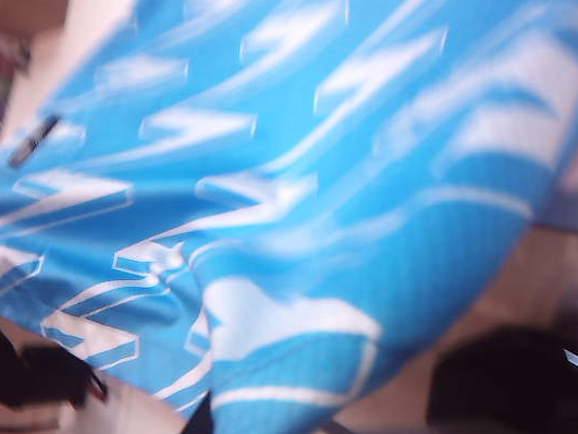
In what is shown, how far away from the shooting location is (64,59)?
73.6 cm

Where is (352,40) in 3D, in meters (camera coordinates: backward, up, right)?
(-0.298, 0.106, 0.038)

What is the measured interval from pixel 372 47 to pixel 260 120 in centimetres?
8.6

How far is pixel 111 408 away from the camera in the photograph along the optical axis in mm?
492

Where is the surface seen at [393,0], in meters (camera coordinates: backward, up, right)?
(-0.284, 0.124, 0.060)

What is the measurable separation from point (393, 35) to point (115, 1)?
0.453 meters

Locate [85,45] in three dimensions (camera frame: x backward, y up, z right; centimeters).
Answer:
(-67.3, 23.3, -27.6)

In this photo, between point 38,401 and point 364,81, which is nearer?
point 364,81

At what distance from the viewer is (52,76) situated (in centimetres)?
77.5

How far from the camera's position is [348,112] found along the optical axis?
27.8 centimetres

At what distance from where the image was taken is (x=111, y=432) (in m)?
0.486

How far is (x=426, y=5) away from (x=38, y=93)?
74.9 cm

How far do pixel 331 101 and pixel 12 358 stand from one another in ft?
1.323

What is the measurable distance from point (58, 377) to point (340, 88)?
0.418 m

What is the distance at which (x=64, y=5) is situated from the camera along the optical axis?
761mm

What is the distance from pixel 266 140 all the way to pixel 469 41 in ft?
0.440

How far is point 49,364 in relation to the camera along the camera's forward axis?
508 mm

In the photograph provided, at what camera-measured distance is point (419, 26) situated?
26.5 centimetres

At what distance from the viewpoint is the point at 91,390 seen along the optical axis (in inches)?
20.81
